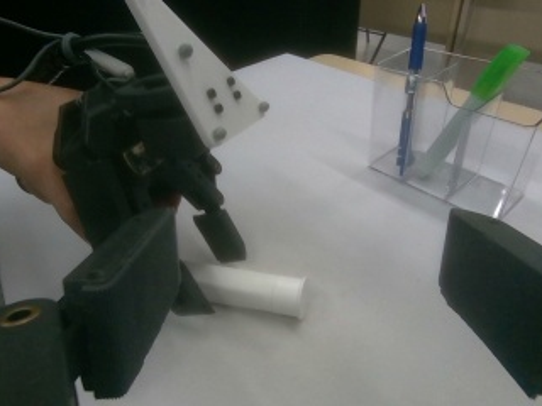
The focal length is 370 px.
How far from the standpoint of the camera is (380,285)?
252 mm

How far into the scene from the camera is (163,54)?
0.153 meters

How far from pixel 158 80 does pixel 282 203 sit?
0.182 m

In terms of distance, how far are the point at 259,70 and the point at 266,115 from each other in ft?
0.553

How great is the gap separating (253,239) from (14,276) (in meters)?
0.188

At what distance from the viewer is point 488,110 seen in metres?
0.281

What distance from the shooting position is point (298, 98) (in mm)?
503

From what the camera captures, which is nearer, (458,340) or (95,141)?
(95,141)

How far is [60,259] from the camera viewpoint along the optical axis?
0.977 ft

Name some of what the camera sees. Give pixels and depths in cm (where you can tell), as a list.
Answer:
- clear plastic organizer (468, 144)
- white tube (253, 290): 23.2 cm
- blue pen (412, 85): 28.2 cm
- green-capped marker (485, 93): 27.3 cm

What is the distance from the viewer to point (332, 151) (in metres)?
0.392

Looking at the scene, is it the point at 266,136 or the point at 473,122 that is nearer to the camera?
the point at 473,122

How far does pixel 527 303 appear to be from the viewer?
0.231ft

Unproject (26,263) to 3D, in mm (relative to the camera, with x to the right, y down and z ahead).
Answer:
(-197, 49, 298)

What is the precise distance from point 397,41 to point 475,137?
2714 millimetres

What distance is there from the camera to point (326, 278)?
10.27 inches

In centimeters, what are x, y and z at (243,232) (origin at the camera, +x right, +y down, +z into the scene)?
(-2.3, 2.5, 30.6)

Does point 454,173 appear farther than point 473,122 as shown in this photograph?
Yes
